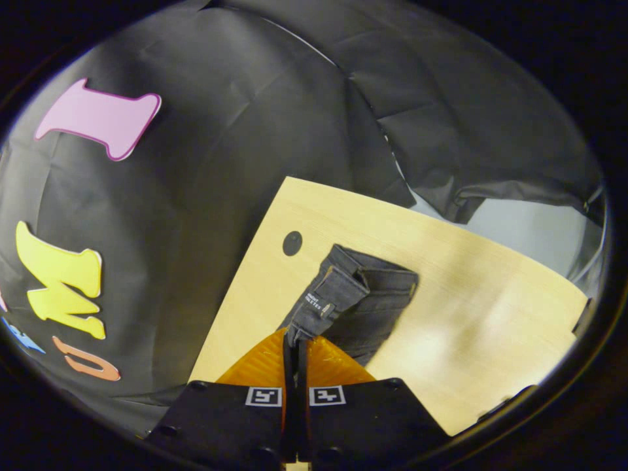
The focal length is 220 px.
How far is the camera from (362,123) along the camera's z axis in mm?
574

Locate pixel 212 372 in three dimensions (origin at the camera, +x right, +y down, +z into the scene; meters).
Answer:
(-0.323, 0.522, 0.495)

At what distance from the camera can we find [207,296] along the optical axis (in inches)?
20.41

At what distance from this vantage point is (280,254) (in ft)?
1.48

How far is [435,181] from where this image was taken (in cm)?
79.7

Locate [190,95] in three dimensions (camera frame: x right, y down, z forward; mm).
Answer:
(-249, -345, 289)

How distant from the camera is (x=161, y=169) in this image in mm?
325

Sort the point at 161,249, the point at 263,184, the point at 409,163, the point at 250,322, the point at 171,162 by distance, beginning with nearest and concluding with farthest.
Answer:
the point at 171,162
the point at 161,249
the point at 250,322
the point at 263,184
the point at 409,163

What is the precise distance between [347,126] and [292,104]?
0.609 ft

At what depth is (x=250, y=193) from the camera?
49.5cm

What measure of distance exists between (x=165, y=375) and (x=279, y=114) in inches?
43.03

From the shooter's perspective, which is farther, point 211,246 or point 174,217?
point 211,246

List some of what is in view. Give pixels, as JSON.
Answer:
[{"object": "raised waist", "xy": [331, 301]}]

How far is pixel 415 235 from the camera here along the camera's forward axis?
0.916 ft

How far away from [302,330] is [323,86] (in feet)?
2.04

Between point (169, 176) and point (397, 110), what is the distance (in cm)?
69.3

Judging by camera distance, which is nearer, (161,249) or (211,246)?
(161,249)

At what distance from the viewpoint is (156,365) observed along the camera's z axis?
449 mm
